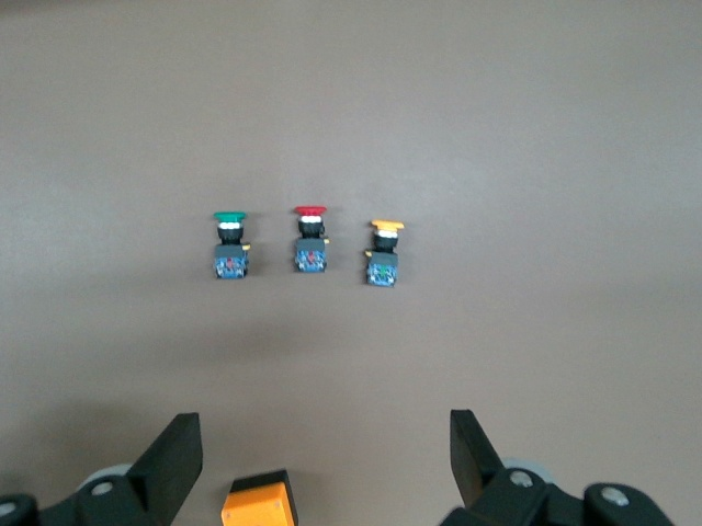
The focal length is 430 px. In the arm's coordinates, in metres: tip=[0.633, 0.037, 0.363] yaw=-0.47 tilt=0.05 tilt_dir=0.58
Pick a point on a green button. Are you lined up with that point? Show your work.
Green button: at (228, 244)
Spot straight below the gripper: (335, 290)
Gap right in the picture ≈ -0.123 m
Gap up in the picture ≈ 0.060 m
Picture right, in the arm's axes = (cos(yaw), sin(yaw)) = (cos(-0.47), sin(-0.47)) = (0.892, -0.453)
Picture up, in the arm's axes = (-sin(yaw), cos(yaw)) = (0.453, 0.892)
Move = gap right * picture right + gap up * picture up = -0.123 * (0.892, -0.453) + 0.060 * (0.453, 0.892) = (-0.083, 0.109) m
Target = tip + move = (0.633, 0.037) + (-0.083, 0.109) = (0.550, 0.146) m
Distance to move = sqrt((-0.083)^2 + 0.109^2) = 0.137 m
Lined up (within 0.02 m)? 0.137 >= 0.02, so no
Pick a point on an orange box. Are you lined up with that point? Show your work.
Orange box: at (258, 502)
Spot straight below the gripper: (335, 290)
Gap right in the picture ≈ -0.093 m
Gap up in the picture ≈ -0.240 m
Picture right, in the arm's axes = (cos(yaw), sin(yaw)) = (cos(-0.47), sin(-0.47)) = (0.892, -0.453)
Picture up, in the arm's axes = (-sin(yaw), cos(yaw)) = (0.453, 0.892)
Move = gap right * picture right + gap up * picture up = -0.093 * (0.892, -0.453) + (-0.240) * (0.453, 0.892) = (-0.192, -0.172) m
Target = tip + move = (0.633, 0.037) + (-0.192, -0.172) = (0.441, -0.135) m
Distance to move = sqrt((-0.192)^2 + (-0.172)^2) = 0.258 m
Lined up (within 0.02 m)? 0.258 >= 0.02, so no
